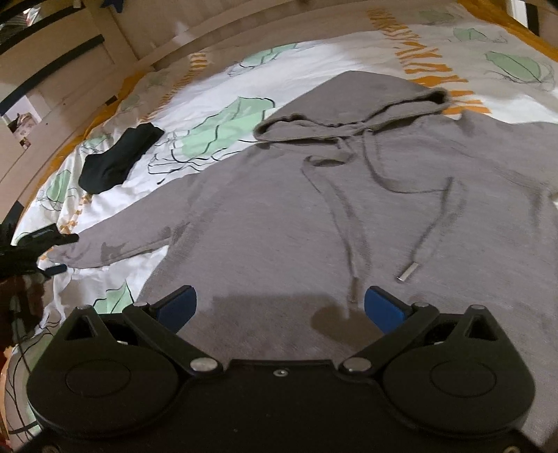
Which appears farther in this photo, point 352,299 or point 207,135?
point 207,135

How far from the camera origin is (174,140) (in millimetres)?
561

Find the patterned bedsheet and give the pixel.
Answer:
(216, 86)

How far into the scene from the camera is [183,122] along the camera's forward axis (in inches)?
24.90

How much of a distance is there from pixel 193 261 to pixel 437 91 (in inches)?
14.32

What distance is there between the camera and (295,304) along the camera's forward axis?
0.198 meters

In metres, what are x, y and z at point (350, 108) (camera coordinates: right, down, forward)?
(0.099, -0.179, 0.342)

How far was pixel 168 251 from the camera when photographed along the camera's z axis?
291mm

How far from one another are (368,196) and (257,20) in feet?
3.919

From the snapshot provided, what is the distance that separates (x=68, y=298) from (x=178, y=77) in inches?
42.98

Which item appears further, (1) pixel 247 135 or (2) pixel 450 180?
(1) pixel 247 135

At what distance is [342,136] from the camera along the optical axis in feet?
0.959

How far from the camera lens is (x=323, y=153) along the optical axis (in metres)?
0.295

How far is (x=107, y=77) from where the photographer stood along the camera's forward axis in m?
0.973

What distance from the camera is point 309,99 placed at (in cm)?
39.7

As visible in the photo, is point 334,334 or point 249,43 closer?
point 334,334

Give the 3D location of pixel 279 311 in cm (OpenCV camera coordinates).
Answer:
(-0.3, 6.4, 19.9)

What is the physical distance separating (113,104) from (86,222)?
88.6cm
